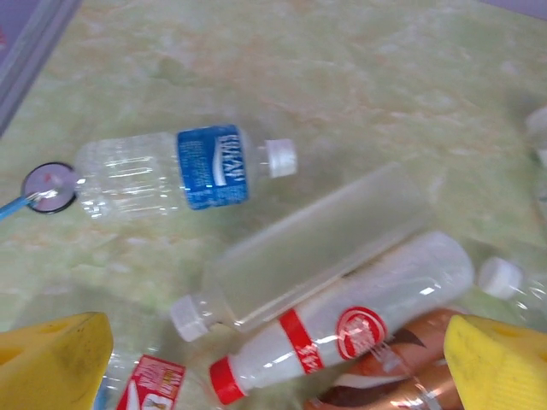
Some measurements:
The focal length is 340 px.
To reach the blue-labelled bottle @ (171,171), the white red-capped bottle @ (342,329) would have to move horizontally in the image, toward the left.
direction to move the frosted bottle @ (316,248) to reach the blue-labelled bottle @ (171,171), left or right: left
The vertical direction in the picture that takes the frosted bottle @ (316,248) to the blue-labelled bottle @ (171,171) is up.
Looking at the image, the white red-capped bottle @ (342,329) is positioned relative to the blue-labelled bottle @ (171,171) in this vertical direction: down.
